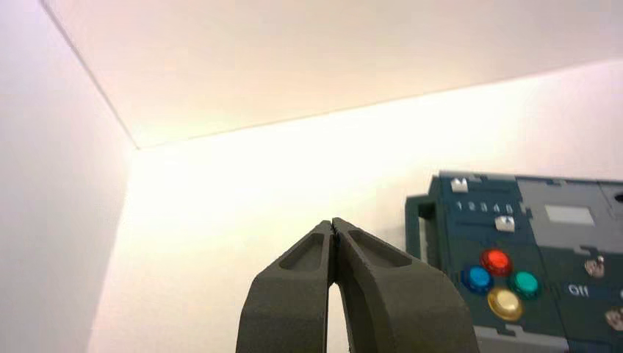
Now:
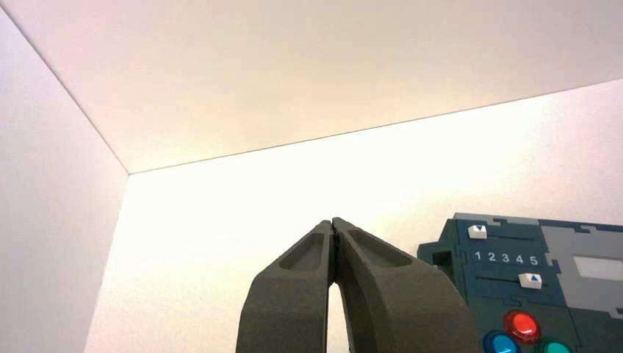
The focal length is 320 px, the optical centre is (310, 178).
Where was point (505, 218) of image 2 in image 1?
[485, 174]
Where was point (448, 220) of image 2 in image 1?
[433, 177]
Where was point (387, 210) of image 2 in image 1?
[380, 177]
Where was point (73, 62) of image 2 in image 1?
[91, 37]
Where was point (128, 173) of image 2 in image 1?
[137, 148]
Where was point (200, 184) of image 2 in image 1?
[206, 156]
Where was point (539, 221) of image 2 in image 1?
[515, 177]
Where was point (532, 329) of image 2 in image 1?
[505, 263]
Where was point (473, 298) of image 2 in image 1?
[453, 239]
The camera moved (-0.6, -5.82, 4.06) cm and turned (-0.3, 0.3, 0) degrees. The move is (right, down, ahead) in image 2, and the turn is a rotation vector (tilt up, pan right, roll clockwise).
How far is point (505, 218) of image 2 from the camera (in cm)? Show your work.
In image 1: (485, 174)
Lens distortion: small
With the camera's turn undone = (485, 174) rotated by (0.3, -0.3, 0) degrees = (483, 172)
Shift in y = 172 - 218 = -46 px
Pixels from centre = 172 - 178 = -6 px
Depth = (focal length * move down - pixels from centre * move ahead) / shift = (320 * (-5.82) - (-6) * 4.06) / (-46) = (-1862.4 - (-24.36)) / (-46) = -1838.04 / (-46) = 40.0 cm
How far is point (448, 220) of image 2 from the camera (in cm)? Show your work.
In image 1: (433, 177)
Lens distortion: small
With the camera's turn undone = (433, 177) rotated by (0.3, -0.3, 0) degrees = (431, 175)
Shift in y = 175 - 220 = -45 px
Pixels from centre = 175 - 178 = -3 px
Depth = (focal length * move down - pixels from centre * move ahead) / shift = (320 * (-5.82) - (-3) * 4.06) / (-45) = (-1862.4 - (-12.18)) / (-45) = -1850.22 / (-45) = 41.1 cm
